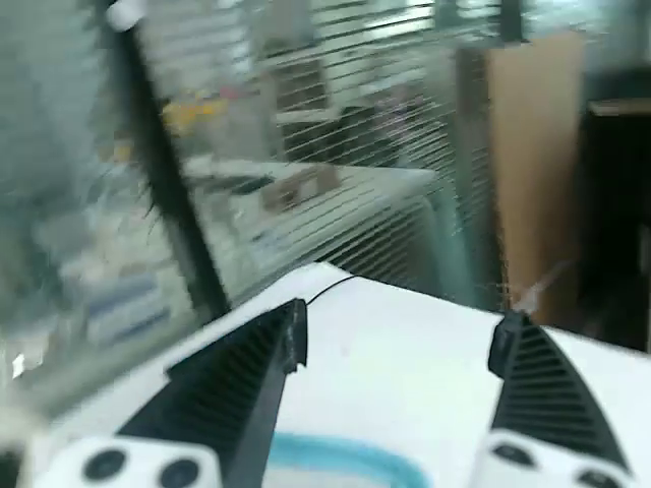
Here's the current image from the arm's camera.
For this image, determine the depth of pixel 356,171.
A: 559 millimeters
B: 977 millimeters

B: 977 millimeters

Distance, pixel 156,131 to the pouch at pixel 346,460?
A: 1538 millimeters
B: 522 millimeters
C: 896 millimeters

B: 522 millimeters

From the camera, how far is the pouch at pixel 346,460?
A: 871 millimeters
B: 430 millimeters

B: 430 millimeters

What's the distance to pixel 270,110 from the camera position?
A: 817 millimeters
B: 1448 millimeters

A: 817 millimeters

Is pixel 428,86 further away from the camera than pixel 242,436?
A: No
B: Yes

B: Yes

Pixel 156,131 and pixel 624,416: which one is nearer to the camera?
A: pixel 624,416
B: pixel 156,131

A: pixel 624,416

